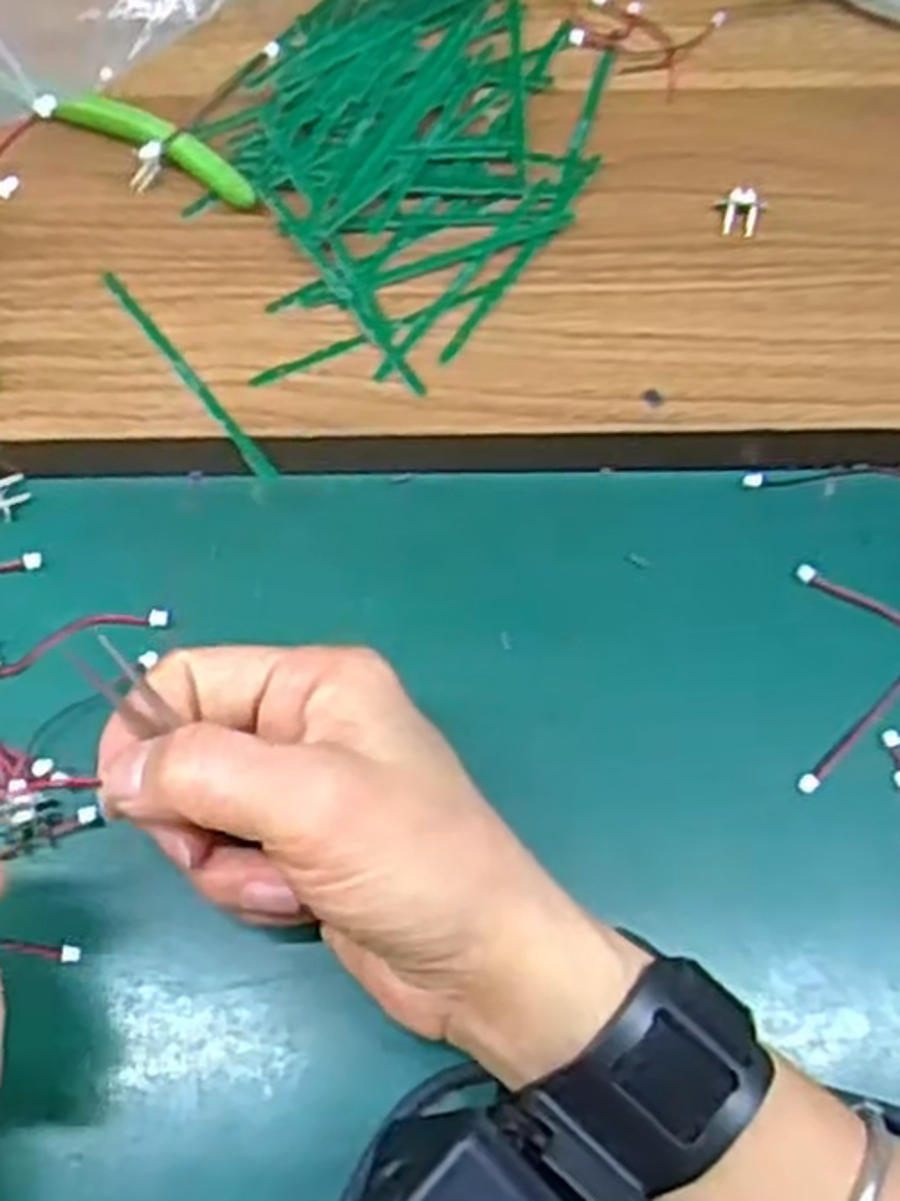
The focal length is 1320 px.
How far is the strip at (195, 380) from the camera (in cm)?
39.0
